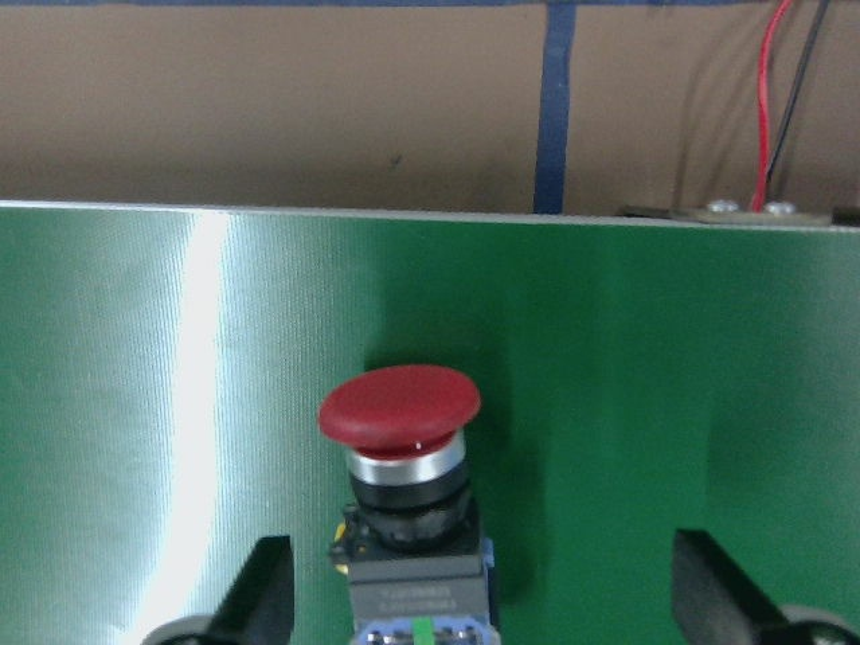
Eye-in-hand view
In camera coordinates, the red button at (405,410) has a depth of 14.4 centimetres.
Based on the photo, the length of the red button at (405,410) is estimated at 3.8 centimetres.
